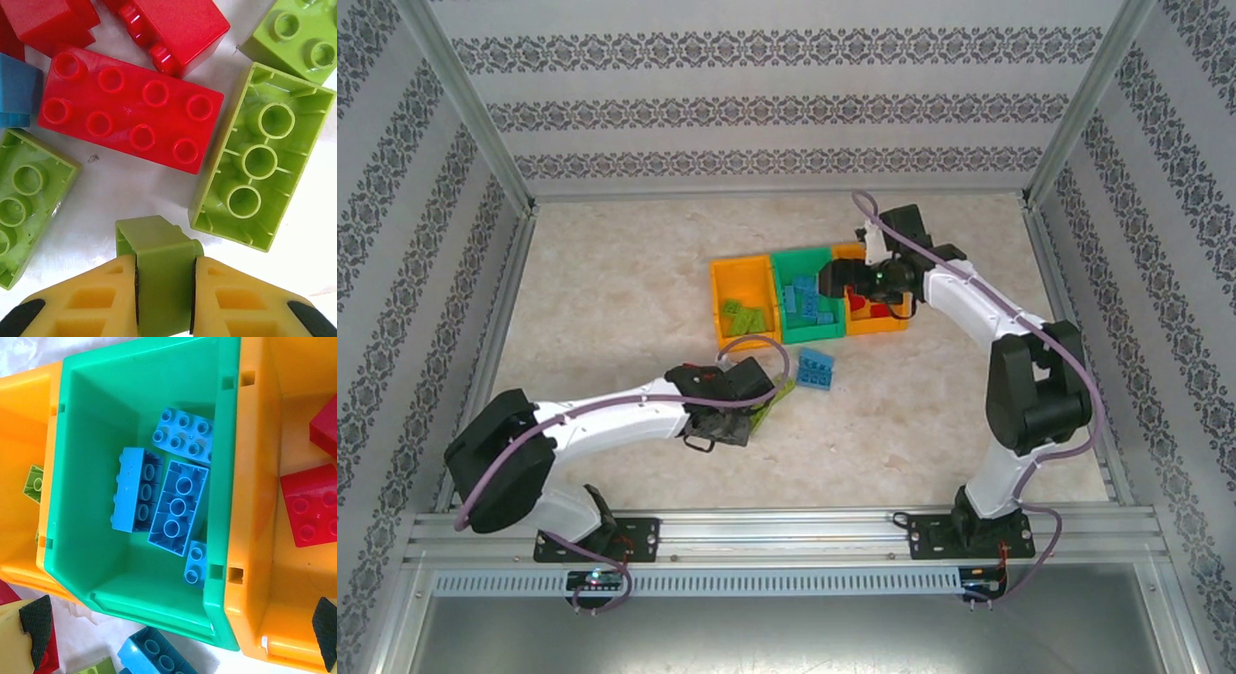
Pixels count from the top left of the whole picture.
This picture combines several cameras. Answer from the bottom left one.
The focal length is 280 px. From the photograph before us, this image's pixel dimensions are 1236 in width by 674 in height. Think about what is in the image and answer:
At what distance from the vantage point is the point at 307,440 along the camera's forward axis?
0.180 metres

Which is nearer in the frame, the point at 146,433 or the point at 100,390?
the point at 100,390

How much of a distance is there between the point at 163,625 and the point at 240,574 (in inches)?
3.51

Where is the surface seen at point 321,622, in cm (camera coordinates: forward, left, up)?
(8.6, -5.0, -3.8)

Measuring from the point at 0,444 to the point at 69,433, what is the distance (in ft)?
0.407

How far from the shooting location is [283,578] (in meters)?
0.181

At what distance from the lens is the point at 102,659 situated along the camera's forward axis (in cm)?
24.8

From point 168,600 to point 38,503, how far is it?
16.7 centimetres

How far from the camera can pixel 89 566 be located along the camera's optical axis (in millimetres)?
203

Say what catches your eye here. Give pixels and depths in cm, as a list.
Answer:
- containers [230,443]: 12.7 cm

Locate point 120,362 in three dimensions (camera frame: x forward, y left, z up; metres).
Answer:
(0.168, 0.029, 0.086)

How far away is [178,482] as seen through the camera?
0.200 m

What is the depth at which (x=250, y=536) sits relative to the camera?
0.118 m

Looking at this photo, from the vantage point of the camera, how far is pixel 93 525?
0.670 feet

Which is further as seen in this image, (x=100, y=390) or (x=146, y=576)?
(x=146, y=576)

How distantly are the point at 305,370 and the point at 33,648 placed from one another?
0.184 meters

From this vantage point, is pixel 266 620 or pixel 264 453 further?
pixel 266 620

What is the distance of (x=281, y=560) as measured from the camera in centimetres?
18.2
